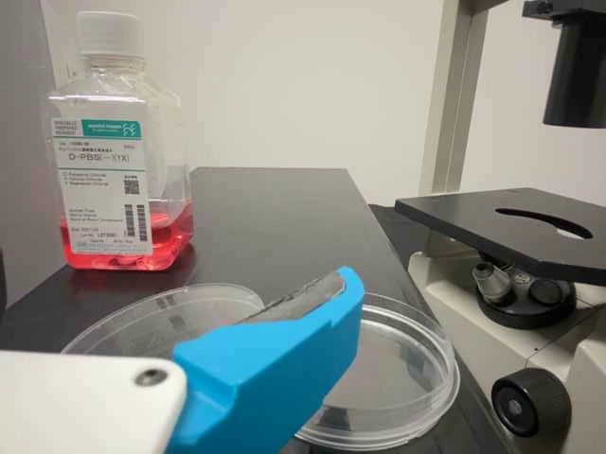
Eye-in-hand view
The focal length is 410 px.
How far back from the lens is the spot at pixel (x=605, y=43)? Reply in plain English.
Its depth is about 285 mm.

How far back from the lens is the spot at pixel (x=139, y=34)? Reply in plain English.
Its depth is about 263 mm.

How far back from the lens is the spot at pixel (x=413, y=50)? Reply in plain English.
Its depth is about 977 mm.

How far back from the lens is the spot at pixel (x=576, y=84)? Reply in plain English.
Its depth is about 299 mm.

